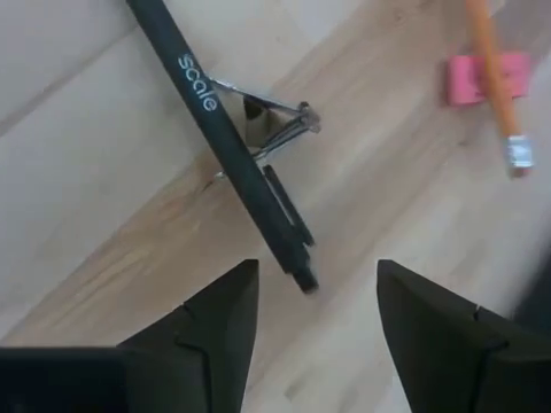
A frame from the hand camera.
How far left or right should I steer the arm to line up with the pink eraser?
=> 7 cm right.
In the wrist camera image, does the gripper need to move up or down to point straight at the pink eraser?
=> Up.
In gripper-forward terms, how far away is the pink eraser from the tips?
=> 8 cm.
